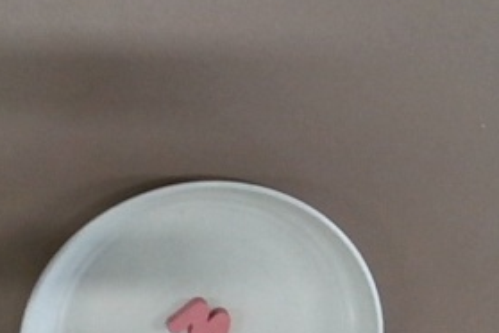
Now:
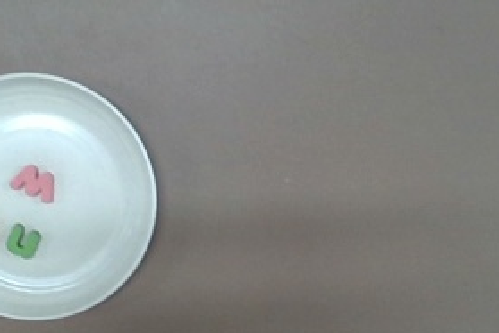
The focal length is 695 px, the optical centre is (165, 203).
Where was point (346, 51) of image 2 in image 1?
out of view
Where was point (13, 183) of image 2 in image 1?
[171, 323]
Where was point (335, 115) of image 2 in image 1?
out of view
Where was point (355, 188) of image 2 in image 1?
out of view
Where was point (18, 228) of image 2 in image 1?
out of view
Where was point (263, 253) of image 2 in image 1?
out of view
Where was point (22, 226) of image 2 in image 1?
out of view
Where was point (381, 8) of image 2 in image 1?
out of view
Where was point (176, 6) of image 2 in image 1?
[437, 85]
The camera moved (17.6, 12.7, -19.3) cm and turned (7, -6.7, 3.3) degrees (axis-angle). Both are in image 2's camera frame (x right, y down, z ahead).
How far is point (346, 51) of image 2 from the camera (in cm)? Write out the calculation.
In image 1: out of view, so can't triangulate
Depth by eye ~ 55.0 cm
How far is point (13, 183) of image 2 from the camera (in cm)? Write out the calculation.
In image 1: (171, 323)
Lens distortion: small
Corrected for the turn = (171, 323) rotated by (-7, 6.7, -3.3) degrees = (264, 411)
Parallax in x = 264 - 13 = 251 px
Pixels from centre = 264 - 165 = 99 px
Depth = (focal length * move right - pixels from centre * move ahead) / parallax = (695 * 17.6 - 99 * (-19.3)) / 251 = (12232 - (-1910.7)) / 251 = 14142.7 / 251 = 56.3 cm
